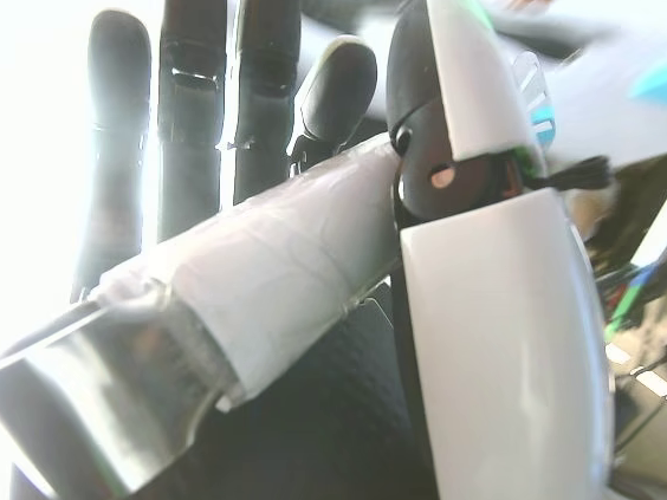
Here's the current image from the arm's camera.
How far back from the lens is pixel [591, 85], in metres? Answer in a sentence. The distance from the camera to pixel [591, 85] is 0.395 m.
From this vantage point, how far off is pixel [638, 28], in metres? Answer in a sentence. The estimated depth of pixel [638, 28] from the camera is 0.284 m.
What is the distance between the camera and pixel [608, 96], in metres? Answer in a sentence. Looking through the camera, pixel [608, 96] is about 0.406 m away.
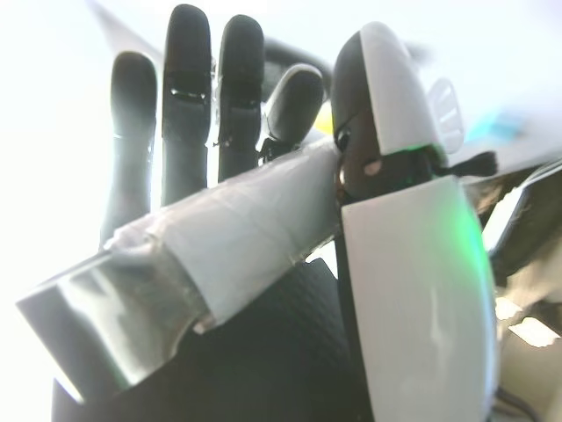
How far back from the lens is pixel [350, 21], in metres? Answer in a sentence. The distance from the camera to pixel [350, 21] is 0.248 m.
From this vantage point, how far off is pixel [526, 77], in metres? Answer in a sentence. The estimated depth of pixel [526, 77] from the camera is 0.263 m.
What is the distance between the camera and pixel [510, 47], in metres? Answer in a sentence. Looking through the camera, pixel [510, 47] is about 0.229 m away.
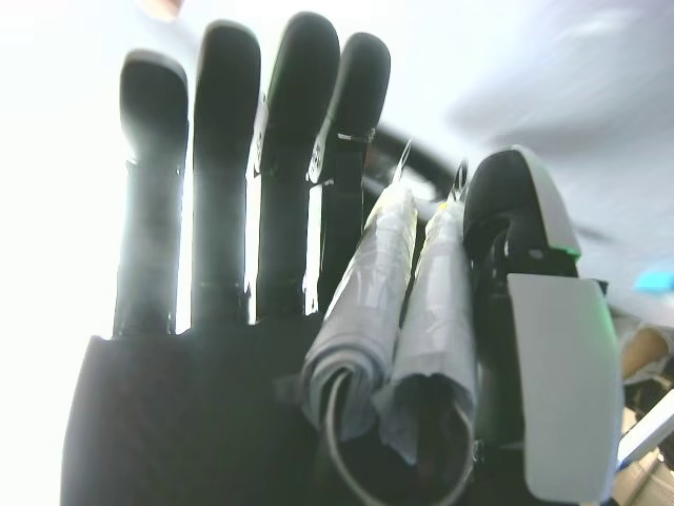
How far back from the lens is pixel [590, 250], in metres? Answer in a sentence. The distance from the camera to pixel [590, 250] is 0.331 m.
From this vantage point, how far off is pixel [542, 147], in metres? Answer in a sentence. The estimated depth of pixel [542, 147] from the camera is 0.196 m.
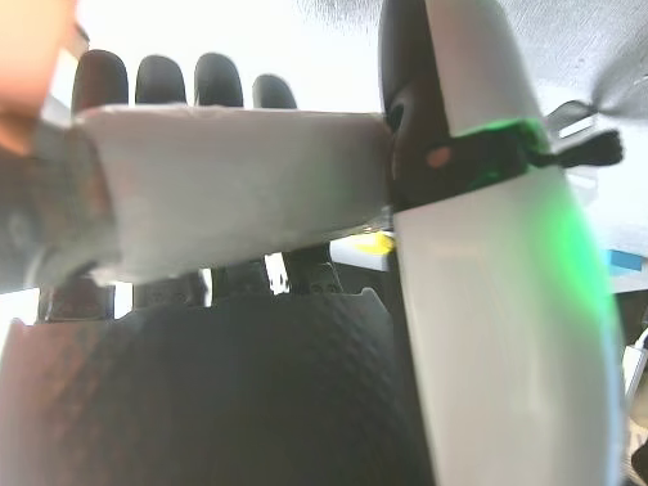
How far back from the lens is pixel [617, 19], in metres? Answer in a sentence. The distance from the camera to pixel [617, 19] is 0.133 m.
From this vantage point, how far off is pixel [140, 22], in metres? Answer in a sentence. The estimated depth of pixel [140, 22] from the camera is 0.181 m.
